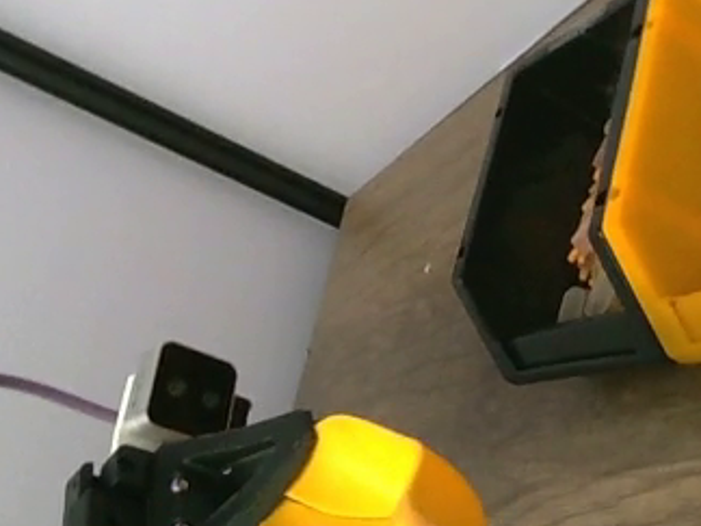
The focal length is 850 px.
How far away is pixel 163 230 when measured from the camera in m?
0.891

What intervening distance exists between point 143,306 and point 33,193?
5.88 inches

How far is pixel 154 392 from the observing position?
380 mm

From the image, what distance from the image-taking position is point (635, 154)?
34.9 centimetres

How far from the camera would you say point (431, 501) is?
0.218 metres

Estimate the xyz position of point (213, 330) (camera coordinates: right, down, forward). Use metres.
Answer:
(-0.139, 0.069, 0.879)

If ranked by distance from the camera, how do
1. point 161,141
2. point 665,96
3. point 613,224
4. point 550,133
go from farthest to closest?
point 161,141
point 550,133
point 665,96
point 613,224

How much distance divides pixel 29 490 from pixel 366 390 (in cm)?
31.3

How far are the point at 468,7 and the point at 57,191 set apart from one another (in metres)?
0.438

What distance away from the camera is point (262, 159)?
94.6cm

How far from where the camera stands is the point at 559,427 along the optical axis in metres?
0.446

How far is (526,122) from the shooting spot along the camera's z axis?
19.00 inches

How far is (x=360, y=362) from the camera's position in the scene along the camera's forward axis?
724 millimetres

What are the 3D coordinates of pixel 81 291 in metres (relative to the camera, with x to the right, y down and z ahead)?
(-0.256, 0.027, 0.832)

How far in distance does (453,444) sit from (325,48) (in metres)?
0.402

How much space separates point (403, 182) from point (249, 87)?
0.182 m

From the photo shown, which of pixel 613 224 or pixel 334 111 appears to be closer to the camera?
pixel 613 224

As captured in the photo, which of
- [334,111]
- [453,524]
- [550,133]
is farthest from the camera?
[334,111]

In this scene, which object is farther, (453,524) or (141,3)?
(141,3)

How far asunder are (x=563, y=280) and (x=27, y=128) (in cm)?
60.3

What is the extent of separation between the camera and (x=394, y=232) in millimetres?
774

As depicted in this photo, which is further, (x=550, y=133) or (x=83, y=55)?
(x=83, y=55)

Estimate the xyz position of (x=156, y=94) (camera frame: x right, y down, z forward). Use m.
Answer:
(-0.197, -0.173, 0.892)
